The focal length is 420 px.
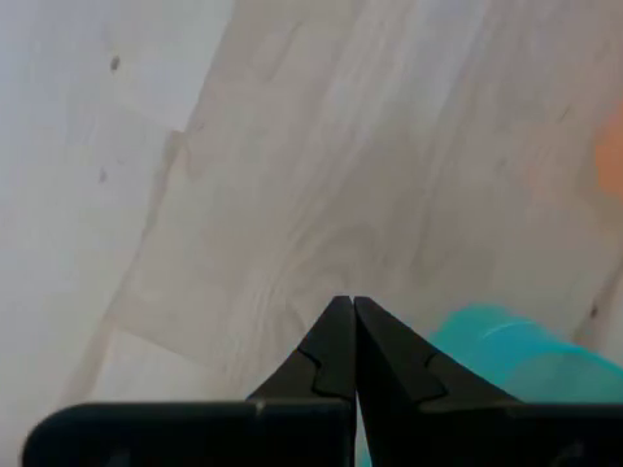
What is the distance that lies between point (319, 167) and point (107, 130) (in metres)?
0.09

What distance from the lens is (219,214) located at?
18.3 centimetres

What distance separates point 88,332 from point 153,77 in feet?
0.39

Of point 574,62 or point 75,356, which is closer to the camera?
point 574,62

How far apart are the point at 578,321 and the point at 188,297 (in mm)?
172

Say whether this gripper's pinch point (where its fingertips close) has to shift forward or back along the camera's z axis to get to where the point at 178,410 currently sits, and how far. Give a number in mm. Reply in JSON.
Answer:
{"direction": "back", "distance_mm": 73}

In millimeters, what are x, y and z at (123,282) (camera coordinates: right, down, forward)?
(-85, 22, 190)

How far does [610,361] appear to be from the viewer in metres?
0.18

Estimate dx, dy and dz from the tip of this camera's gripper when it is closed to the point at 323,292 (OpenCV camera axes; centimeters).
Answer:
(-0.5, 0.6, 7.7)

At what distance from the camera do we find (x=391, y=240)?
0.18 m

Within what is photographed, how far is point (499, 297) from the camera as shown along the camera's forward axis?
18.2 cm

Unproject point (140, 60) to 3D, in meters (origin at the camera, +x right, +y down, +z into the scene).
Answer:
(-0.071, -0.072, 0.175)

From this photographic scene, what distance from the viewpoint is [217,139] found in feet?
0.58

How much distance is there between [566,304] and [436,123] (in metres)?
0.10

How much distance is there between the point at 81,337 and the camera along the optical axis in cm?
19.6

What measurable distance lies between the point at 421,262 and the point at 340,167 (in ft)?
0.18

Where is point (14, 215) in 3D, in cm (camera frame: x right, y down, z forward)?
(-13.4, -0.8, 18.8)

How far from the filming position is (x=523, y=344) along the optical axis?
0.605ft

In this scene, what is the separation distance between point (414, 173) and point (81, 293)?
0.523 feet

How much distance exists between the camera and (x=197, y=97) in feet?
0.58

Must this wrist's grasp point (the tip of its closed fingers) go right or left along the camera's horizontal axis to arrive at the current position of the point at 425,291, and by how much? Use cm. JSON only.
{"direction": "right", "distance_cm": 4.0}

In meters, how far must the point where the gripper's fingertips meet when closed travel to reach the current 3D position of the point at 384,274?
0.08

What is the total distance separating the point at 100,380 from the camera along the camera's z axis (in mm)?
199
